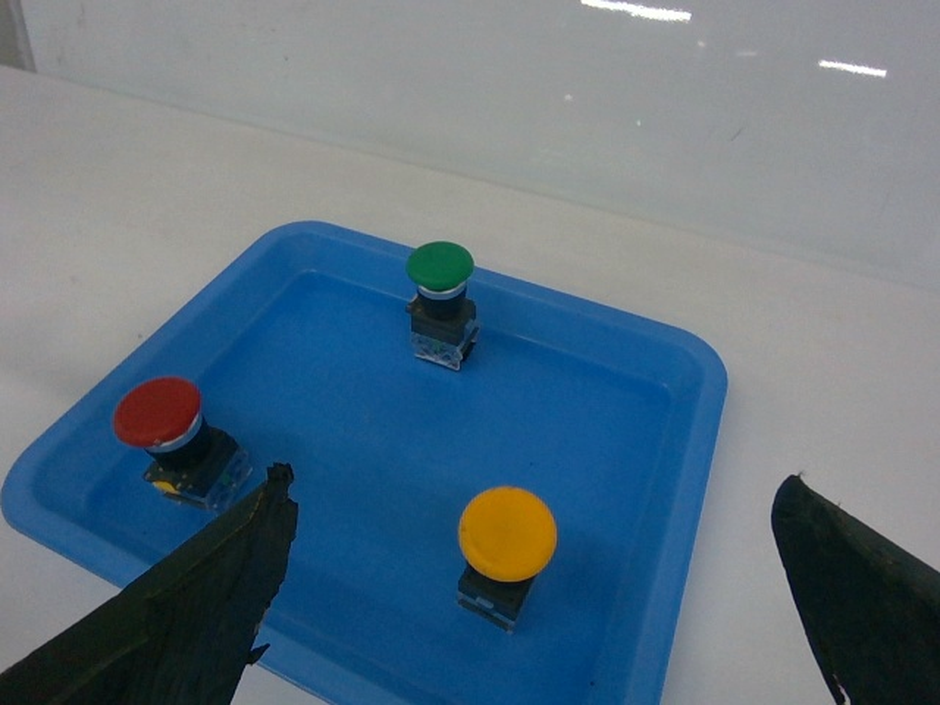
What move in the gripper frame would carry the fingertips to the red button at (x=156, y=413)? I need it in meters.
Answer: 0.16 m left / 0.08 m down / 0.14 m forward
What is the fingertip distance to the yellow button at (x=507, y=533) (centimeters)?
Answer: 14 cm
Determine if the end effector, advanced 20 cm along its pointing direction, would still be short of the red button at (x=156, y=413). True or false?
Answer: false
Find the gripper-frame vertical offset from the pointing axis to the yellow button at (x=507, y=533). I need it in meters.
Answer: 0.10 m down
